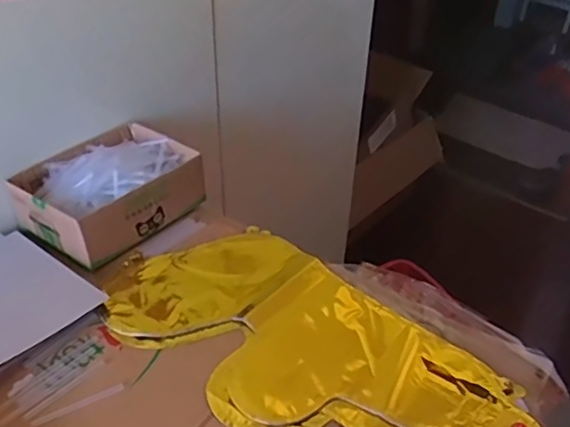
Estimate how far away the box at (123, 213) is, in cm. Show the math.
Edge pixels: (29, 232), (198, 152)
True size ≈ 22.1 cm
Apparent size = √((198 - 29)² + (232 - 152)²) = 187 px
Focal length ≈ 590 px
Depth = focal length · true size / apparent size = 590 · 22.1 / 187 = 69.7 cm
